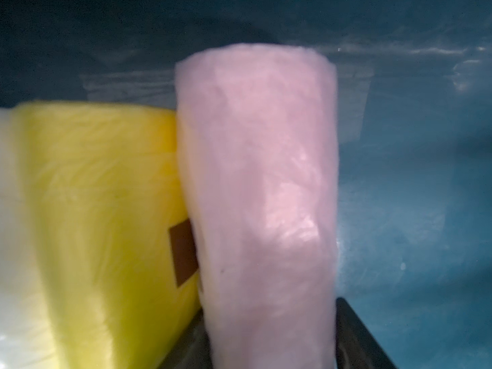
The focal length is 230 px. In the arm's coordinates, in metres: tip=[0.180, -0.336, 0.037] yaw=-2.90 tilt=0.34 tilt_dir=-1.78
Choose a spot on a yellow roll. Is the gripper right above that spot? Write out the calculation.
Yellow roll: pixel (99, 163)
Going straight down, the gripper lands at: (269, 287)
Offset right in the picture ≈ -0.046 m
Offset up in the picture ≈ 0.061 m
Picture right, in the arm's axes = (cos(yaw), sin(yaw)) = (cos(-2.90), sin(-2.90)) = (-0.971, -0.239)
Picture up, in the arm's axes = (-sin(yaw), cos(yaw)) = (0.239, -0.971)
Move = offset right × picture right + offset up × picture up = -0.046 × (-0.971, -0.239) + 0.061 × (0.239, -0.971) = (0.059, -0.048) m
Target = tip + move = (0.180, -0.336) + (0.059, -0.048) = (0.239, -0.384) m
Distance to move = √(0.059² + (-0.048)²) = 0.076 m
Lined up (within 0.02 m)? 0.076 ≥ 0.02, so no
